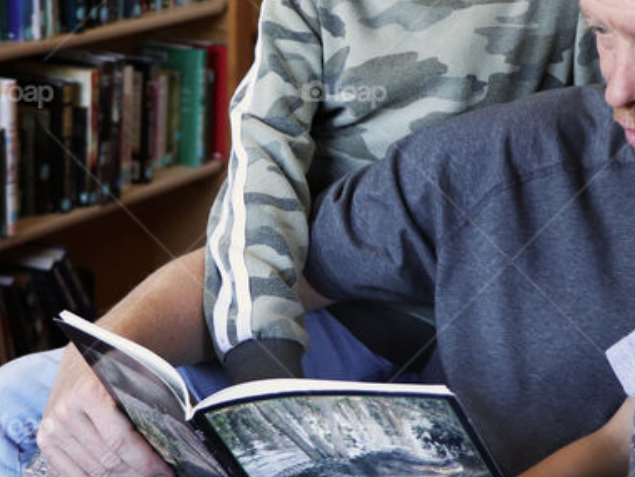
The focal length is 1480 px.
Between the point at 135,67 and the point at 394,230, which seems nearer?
the point at 394,230

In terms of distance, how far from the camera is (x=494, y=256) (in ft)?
4.64

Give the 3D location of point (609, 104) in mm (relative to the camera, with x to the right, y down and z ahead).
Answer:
(266, -123, 1349)

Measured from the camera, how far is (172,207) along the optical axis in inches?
138

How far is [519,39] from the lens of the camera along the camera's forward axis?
66.2 inches

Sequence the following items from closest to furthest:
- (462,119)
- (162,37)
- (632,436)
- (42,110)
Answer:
(632,436), (462,119), (42,110), (162,37)

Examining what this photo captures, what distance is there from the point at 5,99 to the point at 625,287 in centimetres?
170

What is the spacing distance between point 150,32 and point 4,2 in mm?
649

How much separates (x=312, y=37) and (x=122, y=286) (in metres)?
1.89

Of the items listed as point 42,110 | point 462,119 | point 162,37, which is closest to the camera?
point 462,119

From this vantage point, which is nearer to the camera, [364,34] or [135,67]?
[364,34]

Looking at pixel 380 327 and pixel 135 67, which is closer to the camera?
pixel 380 327

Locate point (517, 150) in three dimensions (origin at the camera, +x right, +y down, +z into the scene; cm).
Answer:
(19, -8, 143)

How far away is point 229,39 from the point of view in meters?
3.44

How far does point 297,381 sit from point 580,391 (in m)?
0.46

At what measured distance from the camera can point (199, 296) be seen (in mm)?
1553

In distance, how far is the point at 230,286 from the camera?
144 centimetres

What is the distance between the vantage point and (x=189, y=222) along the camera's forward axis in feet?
11.6

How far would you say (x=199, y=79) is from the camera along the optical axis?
3358mm

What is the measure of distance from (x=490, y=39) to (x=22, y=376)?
0.64 meters

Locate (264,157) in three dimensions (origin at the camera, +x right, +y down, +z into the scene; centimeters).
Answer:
(-6, -9, 157)

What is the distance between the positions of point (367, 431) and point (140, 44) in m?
2.49

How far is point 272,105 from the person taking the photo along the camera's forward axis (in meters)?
1.62
